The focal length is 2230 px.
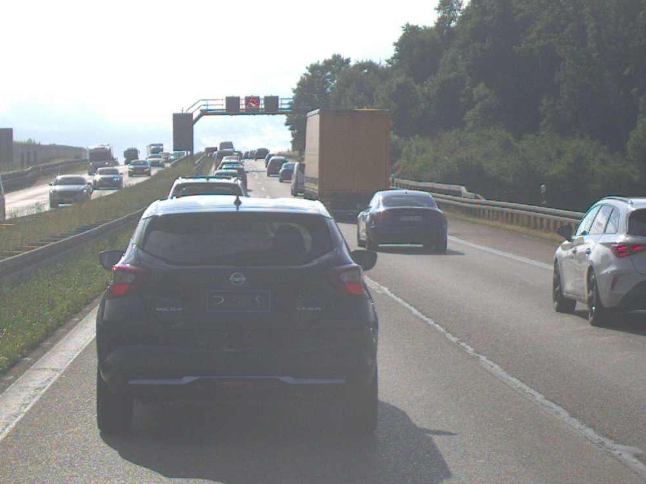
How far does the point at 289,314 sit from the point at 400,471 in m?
1.43

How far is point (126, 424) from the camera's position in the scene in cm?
1343

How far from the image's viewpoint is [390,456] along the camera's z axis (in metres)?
12.9

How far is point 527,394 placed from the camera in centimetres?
1675

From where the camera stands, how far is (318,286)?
13.3 meters

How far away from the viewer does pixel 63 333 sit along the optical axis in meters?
22.5

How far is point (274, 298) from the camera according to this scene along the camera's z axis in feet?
43.7

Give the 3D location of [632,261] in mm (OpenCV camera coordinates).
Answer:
(3323, 205, 24046)

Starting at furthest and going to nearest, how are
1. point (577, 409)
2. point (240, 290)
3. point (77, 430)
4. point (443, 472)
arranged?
point (577, 409) → point (77, 430) → point (240, 290) → point (443, 472)

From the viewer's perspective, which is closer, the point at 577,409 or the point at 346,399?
the point at 346,399

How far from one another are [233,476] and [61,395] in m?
4.61

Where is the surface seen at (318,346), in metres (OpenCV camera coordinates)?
(-0.03, 0.61, 13.23)

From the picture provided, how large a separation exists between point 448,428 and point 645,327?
10942 mm

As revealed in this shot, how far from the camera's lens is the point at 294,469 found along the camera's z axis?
12.2 metres

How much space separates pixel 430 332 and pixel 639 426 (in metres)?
8.81

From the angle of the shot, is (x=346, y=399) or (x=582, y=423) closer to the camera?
(x=346, y=399)

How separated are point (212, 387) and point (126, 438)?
2.74 ft

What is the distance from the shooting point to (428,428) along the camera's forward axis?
14.3m

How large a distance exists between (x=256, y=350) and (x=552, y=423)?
250 cm

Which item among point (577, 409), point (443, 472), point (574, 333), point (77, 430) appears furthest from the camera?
point (574, 333)

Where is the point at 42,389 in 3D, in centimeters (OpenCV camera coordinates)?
(-213, 111, 1691)

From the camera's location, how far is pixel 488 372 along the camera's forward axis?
1857 cm

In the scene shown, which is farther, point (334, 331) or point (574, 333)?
point (574, 333)
